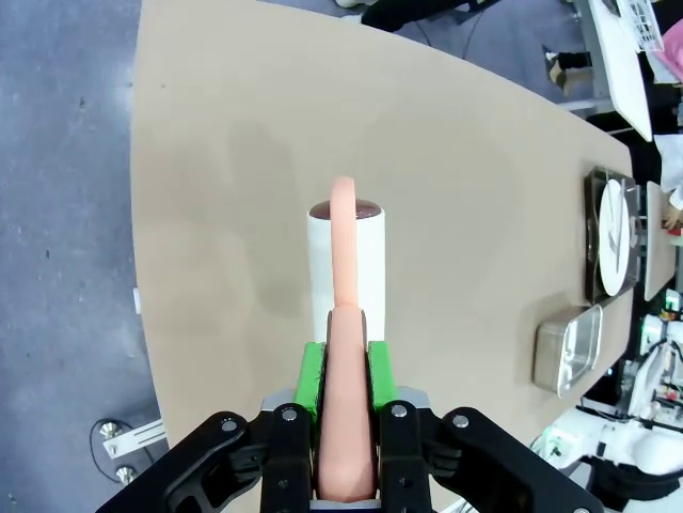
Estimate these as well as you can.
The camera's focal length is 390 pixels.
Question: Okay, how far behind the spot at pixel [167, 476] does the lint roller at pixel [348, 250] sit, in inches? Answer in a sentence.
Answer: The front-to-back separation from the spot at pixel [167, 476] back to the lint roller at pixel [348, 250] is 3.4 in.

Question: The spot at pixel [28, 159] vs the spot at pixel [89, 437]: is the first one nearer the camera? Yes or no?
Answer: yes

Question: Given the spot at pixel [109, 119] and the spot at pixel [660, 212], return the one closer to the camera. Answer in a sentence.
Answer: Checking the spot at pixel [109, 119] against the spot at pixel [660, 212], the one with less depth is the spot at pixel [109, 119].

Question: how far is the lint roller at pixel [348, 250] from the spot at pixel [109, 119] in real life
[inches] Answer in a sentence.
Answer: The segment joining the spot at pixel [109, 119] and the lint roller at pixel [348, 250] has a length of 41.9 in.

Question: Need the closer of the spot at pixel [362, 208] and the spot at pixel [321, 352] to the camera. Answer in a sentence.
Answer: Of the spot at pixel [362, 208] and the spot at pixel [321, 352], the one in front from the camera's view is the spot at pixel [321, 352].

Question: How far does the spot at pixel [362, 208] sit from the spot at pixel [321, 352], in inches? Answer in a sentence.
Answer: The Euclidean distance from the spot at pixel [321, 352] to the spot at pixel [362, 208] measures 3.3 in.

